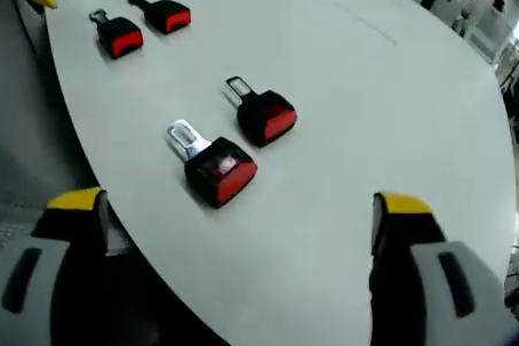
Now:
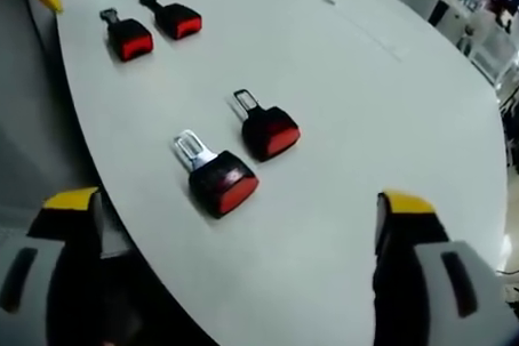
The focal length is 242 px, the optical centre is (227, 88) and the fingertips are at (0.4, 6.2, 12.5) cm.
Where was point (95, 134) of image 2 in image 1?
[88, 130]
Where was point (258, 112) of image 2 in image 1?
[253, 97]
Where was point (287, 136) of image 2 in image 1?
[284, 119]
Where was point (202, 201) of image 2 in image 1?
[200, 191]
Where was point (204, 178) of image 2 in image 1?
[199, 167]
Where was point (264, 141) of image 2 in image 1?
[260, 125]
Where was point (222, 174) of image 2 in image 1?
[218, 161]
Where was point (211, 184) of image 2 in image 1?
[208, 172]
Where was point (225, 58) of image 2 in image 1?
[216, 49]
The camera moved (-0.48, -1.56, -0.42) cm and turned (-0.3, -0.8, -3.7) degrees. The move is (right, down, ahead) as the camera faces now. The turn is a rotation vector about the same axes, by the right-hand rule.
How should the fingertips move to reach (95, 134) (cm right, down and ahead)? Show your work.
In image 1: (88, 130)
Lens distortion: too large to triangulate
Depth ≈ 22.9 cm
Right of the camera ≈ -14.2 cm
Down from the camera ≈ 4.9 cm
Offset = (right, down, depth) − fingertips = (-14.2, 4.9, 22.9) − (0.4, 6.2, 12.5) = (-14.6, -1.3, 10.4) cm
If I closed now, would that point be between the fingertips? no
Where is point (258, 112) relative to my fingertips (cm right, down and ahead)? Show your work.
In image 1: (253, 97)
Lens distortion: small
Without the rotation = (253, 97) rotated by (0.3, 0.8, 3.7) degrees = (256, 98)
Shift in y = 98 − 112 = -14 px
Pixels from centre = 98 − 88 = 10 px
Depth = (focal length × move down − pixels from centre × move ahead) ÷ shift = (242 × (-1.56) − 10 × (-0.42)) ÷ (-14) = (-377.52 − (-4.2)) ÷ (-14) = -373.32 ÷ (-14) = 26.7 cm
Right of the camera = (x − centre x) × depth ÷ focal length = (258 − 227) × 26.7 ÷ 242 = 3.4 cm
Down from the camera = (y − centre y) × depth ÷ focal length = (112 − 88) × 26.7 ÷ 242 = 2.6 cm
Offset = (right, down, depth) − fingertips = (3.4, 2.6, 26.7) − (0.4, 6.2, 12.5) = (3.0, -3.6, 14.2) cm
If I closed now, would that point be between the fingertips? no
